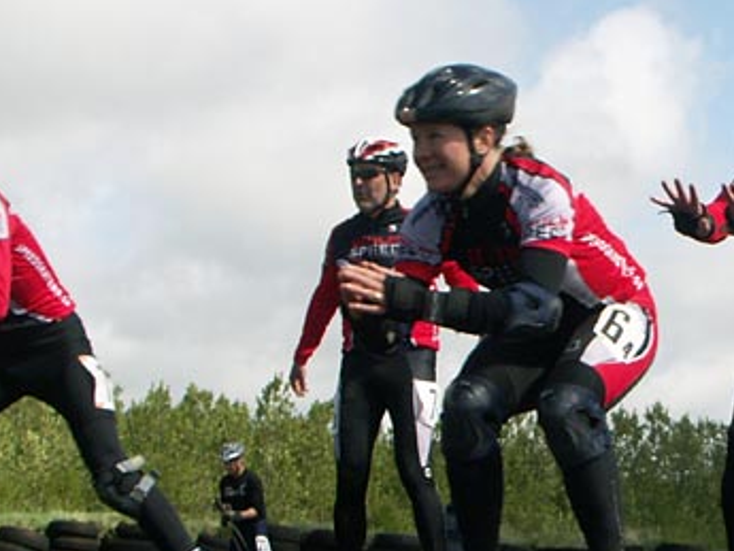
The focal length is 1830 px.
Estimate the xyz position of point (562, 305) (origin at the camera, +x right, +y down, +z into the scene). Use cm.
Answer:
(77, 12, 722)

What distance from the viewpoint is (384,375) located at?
34.7ft

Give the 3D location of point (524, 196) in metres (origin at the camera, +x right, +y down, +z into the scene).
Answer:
(0.59, -0.30, 6.91)

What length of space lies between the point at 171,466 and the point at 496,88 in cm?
5750

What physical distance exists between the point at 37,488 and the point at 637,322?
60376 millimetres

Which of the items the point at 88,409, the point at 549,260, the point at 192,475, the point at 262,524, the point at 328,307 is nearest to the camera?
the point at 549,260

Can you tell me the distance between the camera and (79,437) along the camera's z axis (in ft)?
29.8

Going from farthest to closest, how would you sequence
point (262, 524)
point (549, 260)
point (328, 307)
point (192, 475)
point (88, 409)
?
point (192, 475), point (262, 524), point (328, 307), point (88, 409), point (549, 260)

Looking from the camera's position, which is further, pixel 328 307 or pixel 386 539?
pixel 386 539

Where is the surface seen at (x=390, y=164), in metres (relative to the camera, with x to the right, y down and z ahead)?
(0.14, -0.65, 10.71)

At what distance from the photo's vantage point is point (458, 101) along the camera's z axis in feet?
22.8

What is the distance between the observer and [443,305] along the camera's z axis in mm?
6481

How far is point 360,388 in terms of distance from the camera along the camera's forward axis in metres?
10.6

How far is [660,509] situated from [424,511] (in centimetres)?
4892

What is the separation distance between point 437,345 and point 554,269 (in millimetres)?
4273

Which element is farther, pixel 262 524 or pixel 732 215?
pixel 262 524

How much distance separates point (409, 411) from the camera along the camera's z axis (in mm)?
10615

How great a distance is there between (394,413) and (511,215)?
376 cm

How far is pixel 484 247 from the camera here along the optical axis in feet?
23.6

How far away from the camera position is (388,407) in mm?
10638

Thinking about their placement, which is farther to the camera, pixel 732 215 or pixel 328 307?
pixel 328 307

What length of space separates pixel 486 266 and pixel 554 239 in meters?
0.53

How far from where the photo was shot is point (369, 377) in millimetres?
10565
